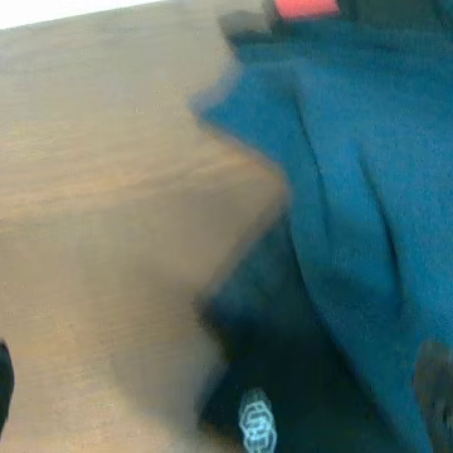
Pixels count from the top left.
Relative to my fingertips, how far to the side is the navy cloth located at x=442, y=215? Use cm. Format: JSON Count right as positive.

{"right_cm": 14.0}

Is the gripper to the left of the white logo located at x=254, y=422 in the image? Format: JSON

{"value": true}

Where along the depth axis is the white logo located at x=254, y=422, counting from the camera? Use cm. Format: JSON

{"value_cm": 21.3}

